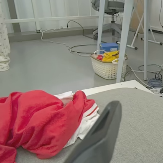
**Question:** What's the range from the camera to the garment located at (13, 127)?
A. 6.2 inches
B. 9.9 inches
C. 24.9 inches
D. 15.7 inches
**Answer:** D

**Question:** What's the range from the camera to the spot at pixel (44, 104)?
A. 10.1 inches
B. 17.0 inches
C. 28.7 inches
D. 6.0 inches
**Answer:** B

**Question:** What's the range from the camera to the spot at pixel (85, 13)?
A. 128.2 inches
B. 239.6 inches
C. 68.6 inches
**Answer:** A

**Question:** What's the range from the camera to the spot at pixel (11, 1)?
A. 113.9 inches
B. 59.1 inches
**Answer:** A

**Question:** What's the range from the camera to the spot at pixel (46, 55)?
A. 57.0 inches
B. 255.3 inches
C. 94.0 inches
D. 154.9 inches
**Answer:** C

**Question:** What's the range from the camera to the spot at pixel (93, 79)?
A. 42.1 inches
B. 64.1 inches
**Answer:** B

